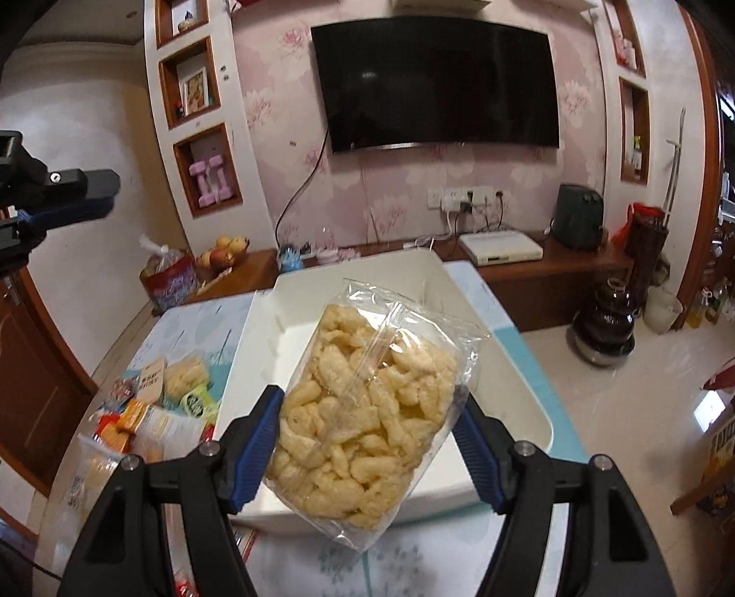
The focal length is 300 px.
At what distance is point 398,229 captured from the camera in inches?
54.79

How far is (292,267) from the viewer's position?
1.206 meters

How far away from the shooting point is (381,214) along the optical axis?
1.347m

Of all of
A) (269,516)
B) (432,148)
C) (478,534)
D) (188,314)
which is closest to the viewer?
(269,516)

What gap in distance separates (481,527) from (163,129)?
5.290 feet

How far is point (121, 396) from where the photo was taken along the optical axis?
31.6 centimetres

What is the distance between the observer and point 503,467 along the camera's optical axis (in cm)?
6.5

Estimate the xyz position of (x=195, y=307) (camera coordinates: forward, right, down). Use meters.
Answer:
(0.550, -0.369, 0.015)

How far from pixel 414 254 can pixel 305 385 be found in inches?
12.61

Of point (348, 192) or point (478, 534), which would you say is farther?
point (348, 192)

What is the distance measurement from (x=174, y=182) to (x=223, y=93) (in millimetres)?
477

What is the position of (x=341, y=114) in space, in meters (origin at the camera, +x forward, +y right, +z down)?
(1.043, -0.105, -0.765)

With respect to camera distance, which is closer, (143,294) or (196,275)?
(196,275)

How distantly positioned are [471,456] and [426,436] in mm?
18

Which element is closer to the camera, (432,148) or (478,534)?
(478,534)

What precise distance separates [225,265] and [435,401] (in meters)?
1.183

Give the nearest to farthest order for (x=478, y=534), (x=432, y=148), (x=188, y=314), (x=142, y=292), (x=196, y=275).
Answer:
1. (x=478, y=534)
2. (x=188, y=314)
3. (x=196, y=275)
4. (x=432, y=148)
5. (x=142, y=292)

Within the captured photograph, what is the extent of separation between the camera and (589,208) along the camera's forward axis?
40.56 inches

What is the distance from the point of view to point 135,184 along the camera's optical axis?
5.898ft

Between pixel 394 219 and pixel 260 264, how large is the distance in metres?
0.650

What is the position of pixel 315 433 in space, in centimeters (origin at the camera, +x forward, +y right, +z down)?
(9.5, -1.9, 4.8)

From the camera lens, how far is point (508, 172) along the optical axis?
122.1 centimetres

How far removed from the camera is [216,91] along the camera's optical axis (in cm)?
89.8
